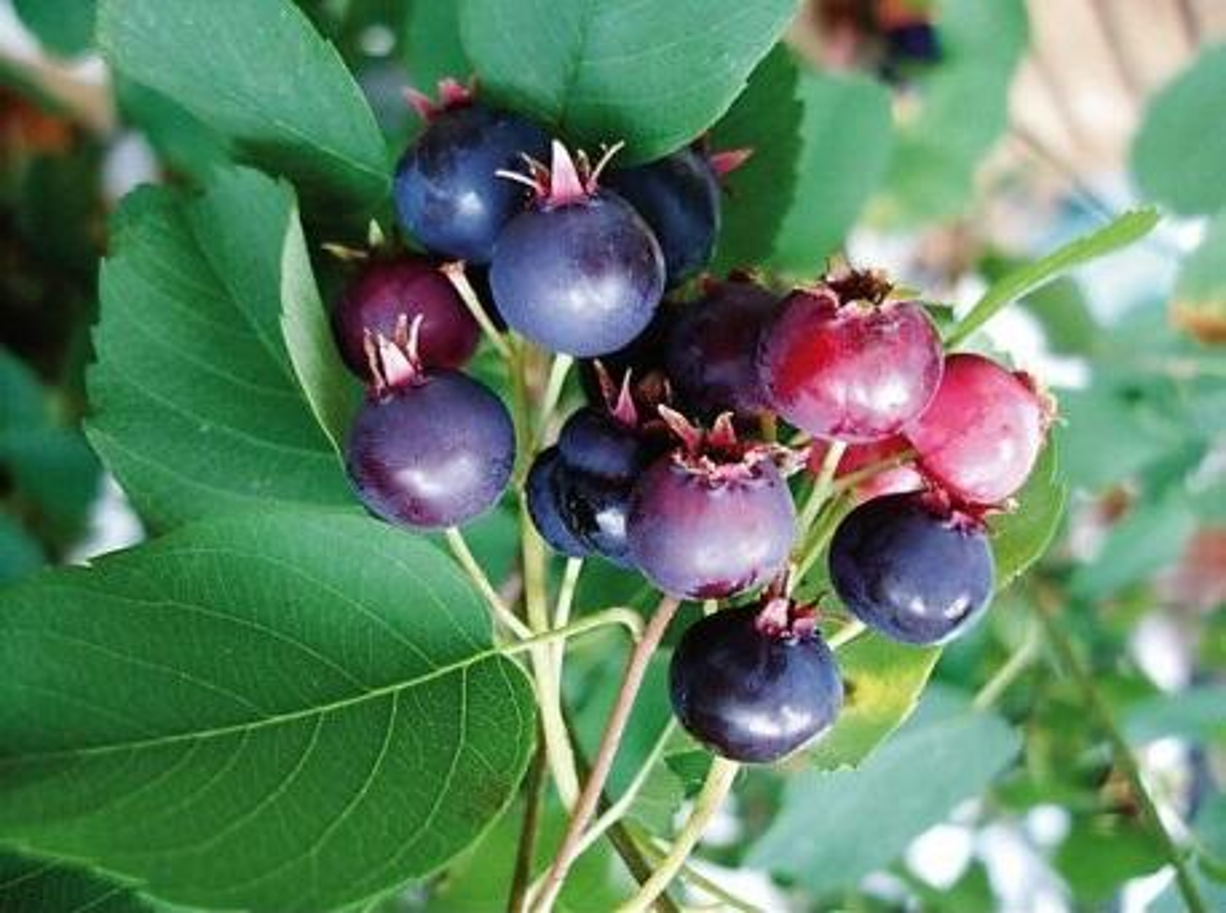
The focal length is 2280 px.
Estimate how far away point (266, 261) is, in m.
0.155
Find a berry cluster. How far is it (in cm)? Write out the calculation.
Location: (683, 410)
Endpoints: (400, 218), (983, 603)
Size in the image = √((983 − 400)² + (603 − 218)²) = 699 px
Real size ≈ 4.1 cm
Distance = focal length × real size / size in the image = 2280 × 4.1 / 699 = 13.4 cm
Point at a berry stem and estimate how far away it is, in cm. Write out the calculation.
Location: (606, 751)
Endpoints: (542, 911), (667, 598)
Size in the image = √((667 − 542)² + (911 − 598)²) = 337 px
Real size ≈ 2.0 cm
Distance = focal length × real size / size in the image = 2280 × 2.0 / 337 = 13.5 cm
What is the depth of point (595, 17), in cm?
14.2
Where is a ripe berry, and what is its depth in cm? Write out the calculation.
Location: (576, 266)
Endpoints: (555, 145), (595, 354)
Size in the image = √((595 − 555)² + (354 − 145)²) = 213 px
Real size ≈ 1.2 cm
Distance = focal length × real size / size in the image = 2280 × 1.2 / 213 = 12.8 cm
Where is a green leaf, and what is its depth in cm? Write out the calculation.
Location: (204, 357)
Endpoints: (191, 199), (218, 512)
Size in the image = √((218 − 191)² + (512 − 199)²) = 314 px
Real size ≈ 2.1 cm
Distance = focal length × real size / size in the image = 2280 × 2.1 / 314 = 15.2 cm
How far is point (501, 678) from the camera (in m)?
0.142
